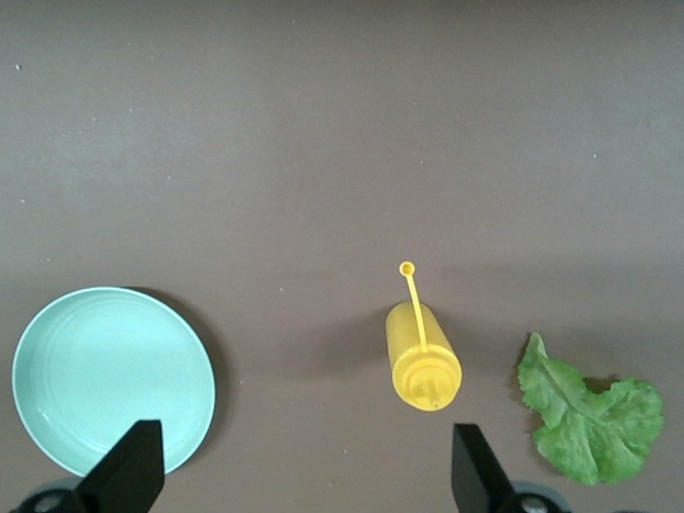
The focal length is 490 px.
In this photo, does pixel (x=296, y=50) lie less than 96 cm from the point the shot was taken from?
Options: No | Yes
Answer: Yes
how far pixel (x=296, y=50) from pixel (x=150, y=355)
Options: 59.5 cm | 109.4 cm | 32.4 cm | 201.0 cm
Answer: 32.4 cm
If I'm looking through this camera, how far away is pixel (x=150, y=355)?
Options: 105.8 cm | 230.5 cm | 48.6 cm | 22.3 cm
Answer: 48.6 cm
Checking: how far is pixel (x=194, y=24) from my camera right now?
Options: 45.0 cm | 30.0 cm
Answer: 45.0 cm
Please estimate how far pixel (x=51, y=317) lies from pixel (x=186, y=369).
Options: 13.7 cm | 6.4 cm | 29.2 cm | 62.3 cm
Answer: 13.7 cm
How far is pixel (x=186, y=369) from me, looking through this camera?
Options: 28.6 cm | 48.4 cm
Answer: 48.4 cm
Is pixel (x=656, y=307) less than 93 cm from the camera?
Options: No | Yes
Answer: Yes
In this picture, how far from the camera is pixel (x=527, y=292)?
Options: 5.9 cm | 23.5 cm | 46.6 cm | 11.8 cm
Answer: 46.6 cm
